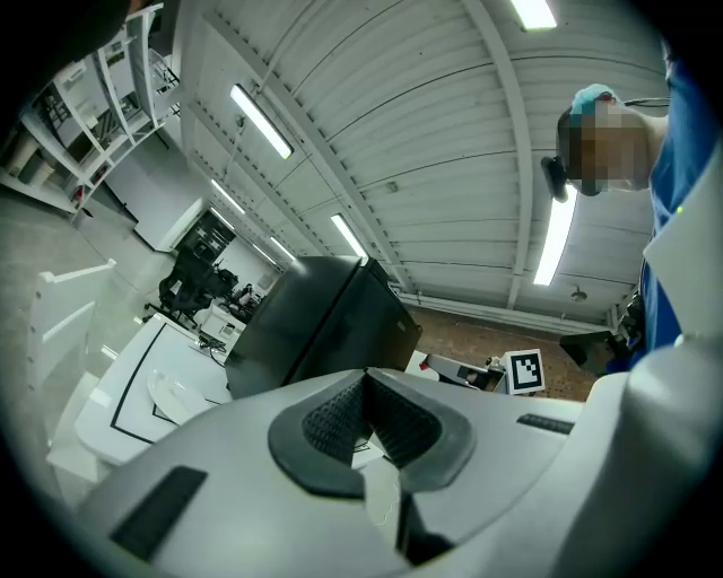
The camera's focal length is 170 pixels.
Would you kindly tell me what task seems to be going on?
The exact task isn't clear, but a gripper appears to be working near a large dark box-shaped object while a person is close by.
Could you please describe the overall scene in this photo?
This is a fisheye view of a large indoor workspace with a pale ribbed ceiling and long bright lights. A big dark box-shaped object stands beyond the gripper, with white furniture and shelving to the left. On the right is a person in blue with a light-blue head covering and a blurred face, near a black-and-white square marker.
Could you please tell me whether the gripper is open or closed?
Closed or nearly closed at the tips
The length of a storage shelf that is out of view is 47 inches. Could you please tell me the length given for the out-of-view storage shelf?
The given length of the storage shelf is 47 inches.
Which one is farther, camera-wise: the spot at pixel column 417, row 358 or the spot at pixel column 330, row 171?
The spot at pixel column 417, row 358.
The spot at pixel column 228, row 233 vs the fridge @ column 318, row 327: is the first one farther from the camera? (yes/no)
Yes.
